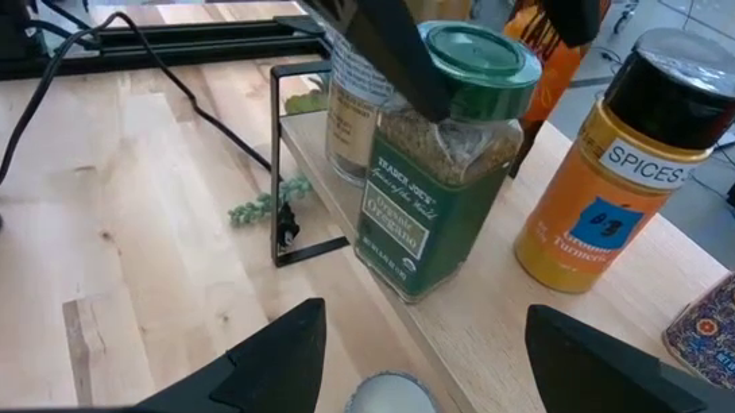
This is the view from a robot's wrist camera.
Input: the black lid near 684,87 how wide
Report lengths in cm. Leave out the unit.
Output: 4.2
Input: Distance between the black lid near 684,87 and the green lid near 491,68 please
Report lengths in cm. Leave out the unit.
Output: 6.9
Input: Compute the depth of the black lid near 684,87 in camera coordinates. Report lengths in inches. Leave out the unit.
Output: 5.7
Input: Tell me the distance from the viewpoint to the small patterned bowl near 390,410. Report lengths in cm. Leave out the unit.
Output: 28.2
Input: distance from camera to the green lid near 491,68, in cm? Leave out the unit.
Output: 13.1
